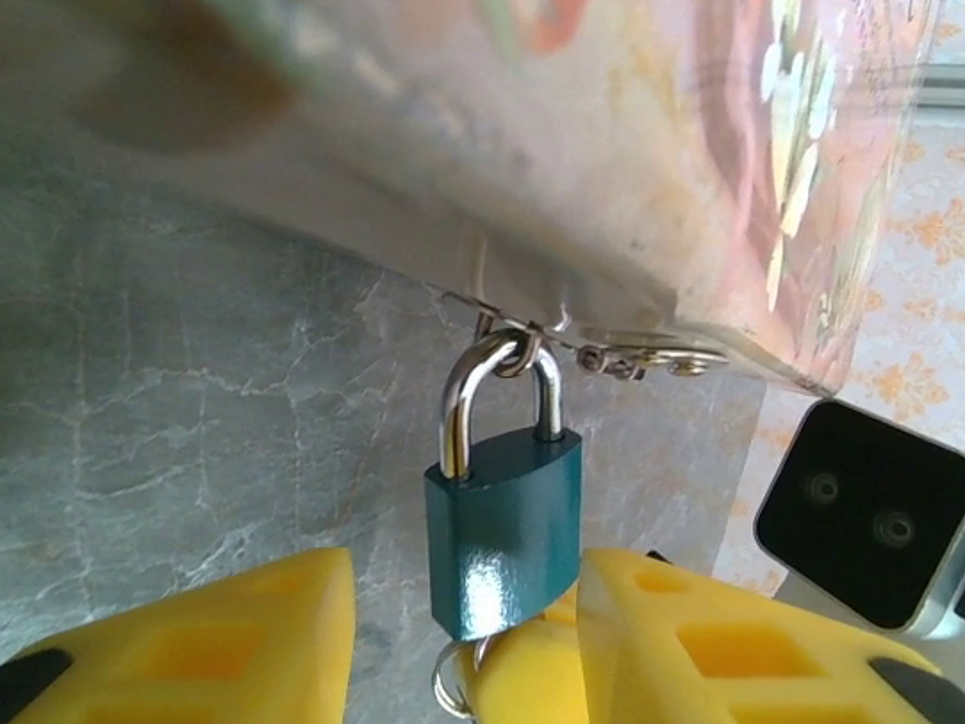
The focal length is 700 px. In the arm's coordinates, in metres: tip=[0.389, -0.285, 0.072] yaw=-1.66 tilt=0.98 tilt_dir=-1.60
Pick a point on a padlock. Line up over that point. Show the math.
Padlock: pixel (503, 496)
Spot straight below the gripper: (443, 569)
Offset right in the picture ≈ 0.007 m
Offset up in the picture ≈ 0.010 m
Picture right, in the arm's axes = (cos(yaw), sin(yaw)) = (cos(-1.66), sin(-1.66)) = (-0.089, -0.996)
Picture up, in the arm's axes = (-sin(yaw), cos(yaw)) = (0.996, -0.089)
Move = offset right × picture right + offset up × picture up = 0.007 × (-0.089, -0.996) + 0.010 × (0.996, -0.089) = (0.009, -0.008) m
New position = tip + move = (0.389, -0.285) + (0.009, -0.008) = (0.398, -0.293) m
Length of the move = √(0.009² + (-0.008)²) = 0.012 m
Lined up before moving (within 0.02 m)? 0.012 < 0.02, so yes
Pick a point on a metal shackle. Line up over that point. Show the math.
Metal shackle: pixel (478, 362)
Spot straight below the gripper: (443, 569)
Offset right in the picture ≈ 0.011 m
Offset up in the picture ≈ 0.027 m
Picture right, in the arm's axes = (cos(yaw), sin(yaw)) = (cos(-1.66), sin(-1.66)) = (-0.089, -0.996)
Picture up, in the arm's axes = (-sin(yaw), cos(yaw)) = (0.996, -0.089)
Move = offset right × picture right + offset up × picture up = 0.011 × (-0.089, -0.996) + 0.027 × (0.996, -0.089) = (0.026, -0.013) m
New position = tip + move = (0.389, -0.285) + (0.026, -0.013) = (0.415, -0.298) m
Length of the move = √(0.026² + (-0.013)²) = 0.029 m
Lined up before moving (within 0.02 m)? 0.029 ≥ 0.02, so no
